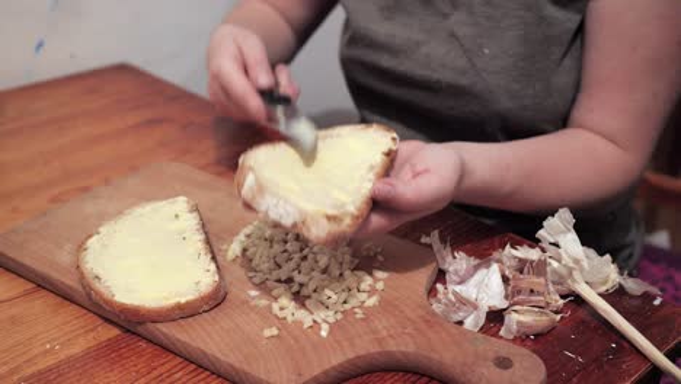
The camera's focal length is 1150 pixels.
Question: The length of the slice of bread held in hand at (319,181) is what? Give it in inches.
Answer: 4.8 inches

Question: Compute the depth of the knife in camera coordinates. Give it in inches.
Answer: 38.5 inches

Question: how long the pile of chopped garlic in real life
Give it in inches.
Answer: 4.9 inches

